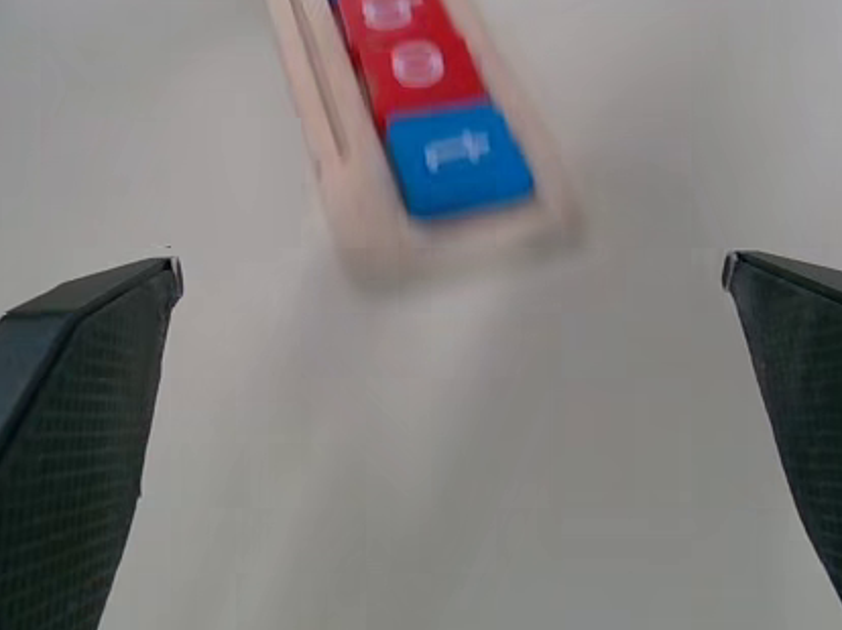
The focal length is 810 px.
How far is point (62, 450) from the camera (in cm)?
6.8
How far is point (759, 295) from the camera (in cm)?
9.7
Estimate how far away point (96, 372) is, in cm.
7.6
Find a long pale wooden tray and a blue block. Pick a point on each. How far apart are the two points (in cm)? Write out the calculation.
Long pale wooden tray: at (387, 246), depth ≈ 20.2 cm
Blue block: at (456, 159), depth ≈ 21.8 cm
Difference across the image ≈ 2.9 cm
Depth difference = 21.8 − 20.2 = 1.6 cm
Total distance = √(difference across the image² + depth difference²) = √(2.9² + 1.6²) = 3.3 cm
